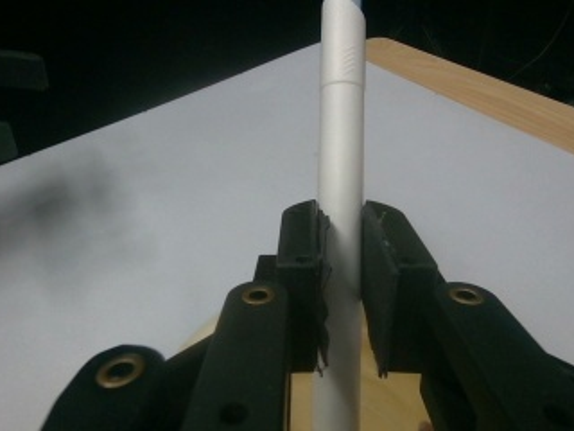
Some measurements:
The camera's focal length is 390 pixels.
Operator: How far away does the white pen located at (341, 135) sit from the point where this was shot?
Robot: Depth: 9.7 centimetres.
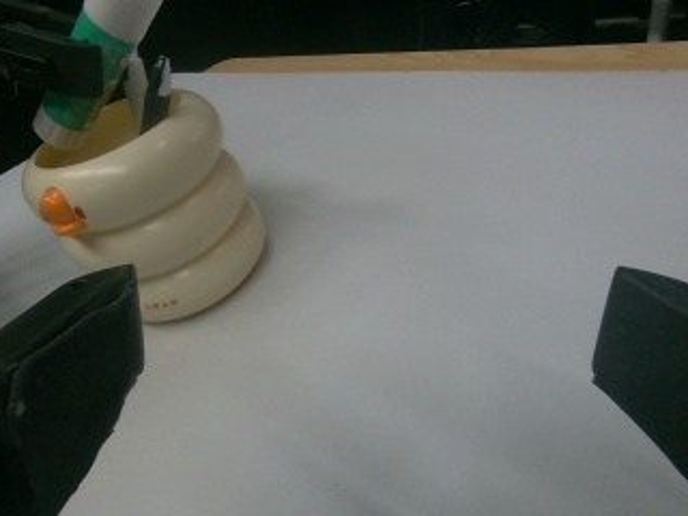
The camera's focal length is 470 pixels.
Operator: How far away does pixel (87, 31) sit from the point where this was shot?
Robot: Depth: 19.5 centimetres.
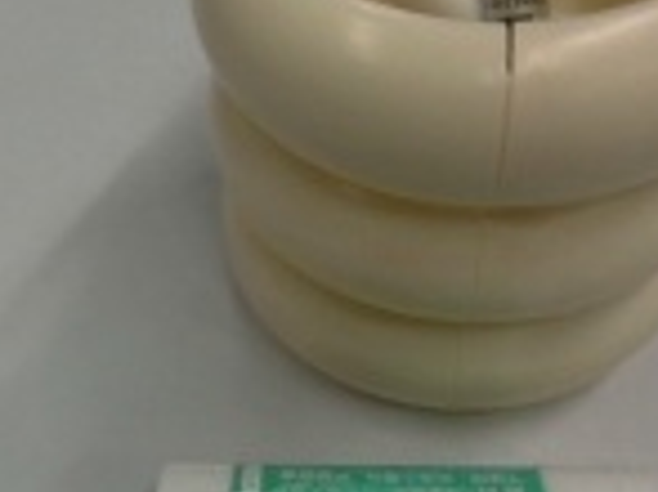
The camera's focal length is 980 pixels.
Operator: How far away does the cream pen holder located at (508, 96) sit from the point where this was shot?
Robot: Depth: 14.9 centimetres.
